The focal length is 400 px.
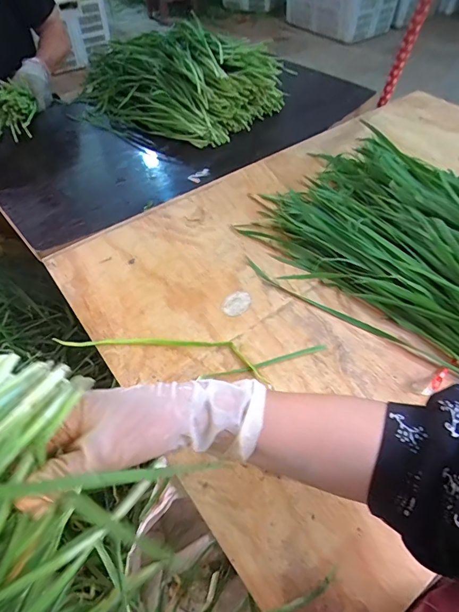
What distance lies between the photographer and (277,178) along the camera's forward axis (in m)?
0.73

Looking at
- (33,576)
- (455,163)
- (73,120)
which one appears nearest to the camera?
(33,576)

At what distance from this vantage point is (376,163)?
2.104ft

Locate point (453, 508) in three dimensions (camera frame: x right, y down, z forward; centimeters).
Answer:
(14.1, 12.7, 24.8)

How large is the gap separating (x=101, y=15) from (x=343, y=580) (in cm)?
292.1

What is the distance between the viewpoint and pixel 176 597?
1.299 ft

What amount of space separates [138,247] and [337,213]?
318 millimetres

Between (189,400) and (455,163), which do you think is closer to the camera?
(189,400)

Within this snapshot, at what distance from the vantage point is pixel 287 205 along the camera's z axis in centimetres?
65.7

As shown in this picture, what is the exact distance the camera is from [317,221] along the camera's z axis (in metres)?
0.61

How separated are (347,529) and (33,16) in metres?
1.50

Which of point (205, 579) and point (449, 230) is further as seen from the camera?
point (449, 230)

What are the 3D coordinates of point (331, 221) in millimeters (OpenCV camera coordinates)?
(157, -131, 609)

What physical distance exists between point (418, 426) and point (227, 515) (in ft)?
0.69

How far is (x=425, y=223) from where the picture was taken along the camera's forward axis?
550 mm

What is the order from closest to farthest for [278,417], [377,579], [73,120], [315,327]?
[278,417]
[377,579]
[315,327]
[73,120]

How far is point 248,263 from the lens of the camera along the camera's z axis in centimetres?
59.8

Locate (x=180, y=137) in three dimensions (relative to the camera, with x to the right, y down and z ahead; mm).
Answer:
(-106, -367, 863)

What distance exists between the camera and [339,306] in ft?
1.78

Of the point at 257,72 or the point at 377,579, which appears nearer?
the point at 377,579

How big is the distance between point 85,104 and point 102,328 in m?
0.76

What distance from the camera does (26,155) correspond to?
0.87 meters

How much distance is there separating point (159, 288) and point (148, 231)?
129 mm
